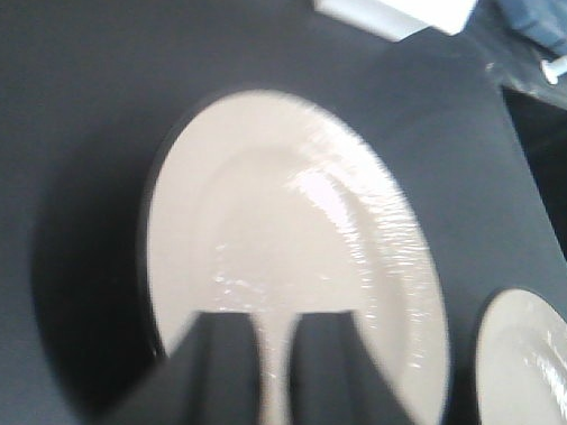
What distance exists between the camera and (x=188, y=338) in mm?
100

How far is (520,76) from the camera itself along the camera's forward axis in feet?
2.641

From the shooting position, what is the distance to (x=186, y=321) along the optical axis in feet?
0.777

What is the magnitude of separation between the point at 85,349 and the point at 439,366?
0.195 metres

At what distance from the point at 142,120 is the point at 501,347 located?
1.034ft

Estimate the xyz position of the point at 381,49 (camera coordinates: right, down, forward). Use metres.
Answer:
(0.098, -0.164, 0.560)

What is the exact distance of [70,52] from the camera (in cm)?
30.9

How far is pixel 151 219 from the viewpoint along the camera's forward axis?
8.84 inches

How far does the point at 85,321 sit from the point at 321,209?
5.73 inches

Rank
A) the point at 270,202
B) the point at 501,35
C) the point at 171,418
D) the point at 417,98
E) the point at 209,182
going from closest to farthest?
the point at 171,418 < the point at 209,182 < the point at 270,202 < the point at 417,98 < the point at 501,35

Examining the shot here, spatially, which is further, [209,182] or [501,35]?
[501,35]

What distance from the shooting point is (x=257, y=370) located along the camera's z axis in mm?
96

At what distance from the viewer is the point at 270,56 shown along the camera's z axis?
1.420 ft

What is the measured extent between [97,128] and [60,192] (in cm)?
4.7

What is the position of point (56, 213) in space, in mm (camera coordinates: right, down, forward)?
(-109, 1, 268)

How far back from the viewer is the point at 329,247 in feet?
1.071

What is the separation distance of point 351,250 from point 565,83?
782 mm

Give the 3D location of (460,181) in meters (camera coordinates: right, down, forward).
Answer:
(0.185, -0.033, 0.582)

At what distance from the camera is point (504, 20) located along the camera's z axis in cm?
82.8

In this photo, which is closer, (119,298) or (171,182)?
(171,182)

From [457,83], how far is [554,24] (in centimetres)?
31.1

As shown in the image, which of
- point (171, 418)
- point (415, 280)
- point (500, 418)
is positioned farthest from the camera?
point (500, 418)

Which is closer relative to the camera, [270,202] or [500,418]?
[270,202]
